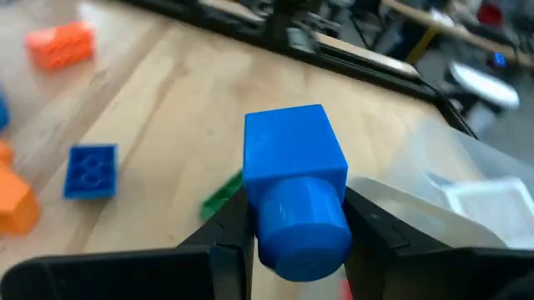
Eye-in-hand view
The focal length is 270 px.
Does the left side of the frame lie nearer to the blue block located at column 92, row 171 than the right side does?
yes
Scanning the photo from top to bottom, do you reach the orange block located at column 60, row 45 after the blue block located at column 92, row 171?
no
